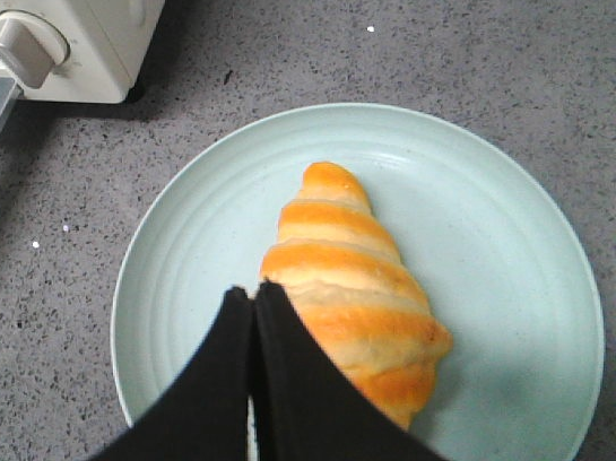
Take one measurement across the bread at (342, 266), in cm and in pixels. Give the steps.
Real span ≈ 9.3 cm
Edge pixels: (287, 203), (436, 376)
Apparent span = √((436 − 287)² + (376 − 203)²) = 228 px
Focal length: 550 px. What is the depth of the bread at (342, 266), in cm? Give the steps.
Distance from the camera = focal length × real span / apparent span = 550 × 9.3 / 228 = 22.4 cm
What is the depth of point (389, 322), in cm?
19.5
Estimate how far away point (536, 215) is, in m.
0.242
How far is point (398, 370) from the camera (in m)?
0.190
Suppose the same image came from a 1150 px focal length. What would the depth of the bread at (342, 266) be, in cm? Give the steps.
Distance from the camera = focal length × real span / apparent span = 1150 × 9.3 / 228 = 46.9 cm
